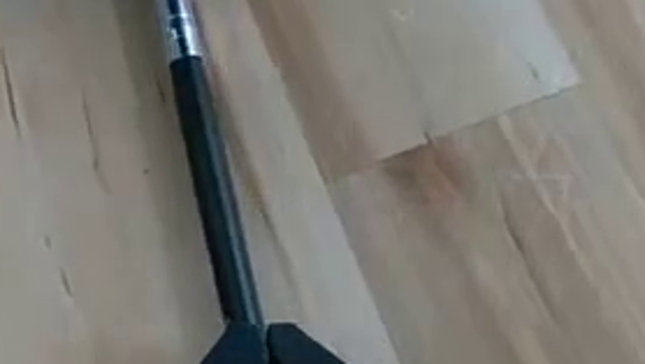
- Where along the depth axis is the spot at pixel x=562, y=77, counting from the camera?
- The range from the camera to the spot at pixel x=562, y=77 is 128 mm.
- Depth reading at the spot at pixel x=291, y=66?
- As far as I can tell, the spot at pixel x=291, y=66 is 130 mm from the camera.
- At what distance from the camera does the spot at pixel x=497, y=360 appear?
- Along the camera's viewing axis, the spot at pixel x=497, y=360 is 114 mm out.
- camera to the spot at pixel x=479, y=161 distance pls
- The depth of the spot at pixel x=479, y=161 is 124 mm.
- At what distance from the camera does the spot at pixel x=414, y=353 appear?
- From where the picture was taken, the spot at pixel x=414, y=353 is about 114 mm away.
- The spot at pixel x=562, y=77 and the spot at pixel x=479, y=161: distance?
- The distance from the spot at pixel x=562, y=77 to the spot at pixel x=479, y=161 is 19 mm.
